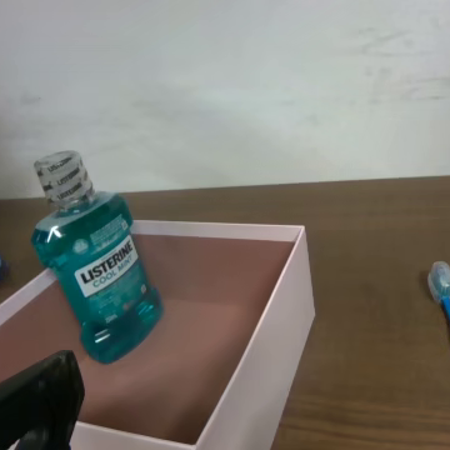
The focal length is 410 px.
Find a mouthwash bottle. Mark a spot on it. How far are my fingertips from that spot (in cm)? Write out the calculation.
Where the fingertips would meet: pixel (274, 372), depth ≈ 9.5 cm
Mouthwash bottle: pixel (83, 243), depth ≈ 29.8 cm
Forward = object depth - fingertip depth = 29.8 - 9.5 = 20.3 cm
Right of the fingertips ≈ -14.1 cm
Down from the fingertips ≈ -2.0 cm
Distance = √(forward² + right² + down²) = √(20.3² + (-14.1)² + (-2.0)²) = 24.8 cm
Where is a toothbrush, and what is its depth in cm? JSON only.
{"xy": [441, 275], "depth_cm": 35.8}
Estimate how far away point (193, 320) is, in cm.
38.5
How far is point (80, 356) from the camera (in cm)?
35.3
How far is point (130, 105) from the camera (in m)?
0.630
